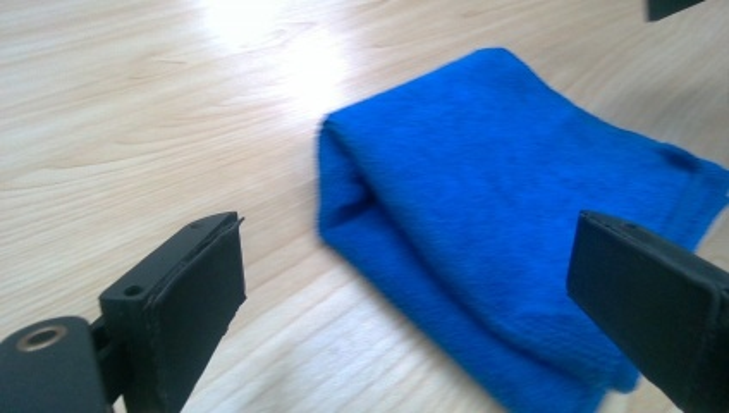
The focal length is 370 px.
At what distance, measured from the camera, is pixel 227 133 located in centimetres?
19.8

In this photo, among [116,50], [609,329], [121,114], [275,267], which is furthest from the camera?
[116,50]

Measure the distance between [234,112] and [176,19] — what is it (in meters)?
0.12

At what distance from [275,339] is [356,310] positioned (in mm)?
31

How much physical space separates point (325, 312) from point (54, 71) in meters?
0.22

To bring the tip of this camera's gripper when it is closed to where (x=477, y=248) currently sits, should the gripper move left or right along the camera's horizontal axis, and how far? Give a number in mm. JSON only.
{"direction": "right", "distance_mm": 30}

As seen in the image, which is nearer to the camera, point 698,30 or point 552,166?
point 552,166

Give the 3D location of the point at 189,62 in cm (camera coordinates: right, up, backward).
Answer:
(-11.0, 9.0, -23.4)

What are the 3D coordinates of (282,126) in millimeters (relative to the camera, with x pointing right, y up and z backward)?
(-45, 44, -204)

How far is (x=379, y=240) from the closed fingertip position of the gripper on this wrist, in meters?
0.04

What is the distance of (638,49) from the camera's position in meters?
0.29

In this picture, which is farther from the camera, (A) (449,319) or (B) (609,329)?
(A) (449,319)

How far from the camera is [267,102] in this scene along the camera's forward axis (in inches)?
8.47

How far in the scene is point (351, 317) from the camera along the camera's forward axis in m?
0.14

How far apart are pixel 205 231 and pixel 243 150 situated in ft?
0.40

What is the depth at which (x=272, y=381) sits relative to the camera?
0.413 feet

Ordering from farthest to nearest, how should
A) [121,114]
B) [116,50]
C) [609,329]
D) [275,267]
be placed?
[116,50] > [121,114] > [275,267] > [609,329]

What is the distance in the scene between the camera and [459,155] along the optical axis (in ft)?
0.52

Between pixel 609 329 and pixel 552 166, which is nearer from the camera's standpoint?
pixel 609 329

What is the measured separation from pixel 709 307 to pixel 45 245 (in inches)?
8.11

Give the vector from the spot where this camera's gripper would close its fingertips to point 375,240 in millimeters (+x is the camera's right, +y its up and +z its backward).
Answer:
(-5, -6, -36)

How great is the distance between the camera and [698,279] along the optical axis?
0.06 meters

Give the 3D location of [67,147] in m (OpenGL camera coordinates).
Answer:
(-0.147, 0.029, -0.183)

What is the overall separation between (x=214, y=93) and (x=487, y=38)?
20.0 centimetres

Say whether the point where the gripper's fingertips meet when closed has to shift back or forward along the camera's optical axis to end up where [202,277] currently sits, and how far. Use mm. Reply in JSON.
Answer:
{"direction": "back", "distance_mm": 44}

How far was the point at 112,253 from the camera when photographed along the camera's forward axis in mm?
150

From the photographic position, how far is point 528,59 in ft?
0.88
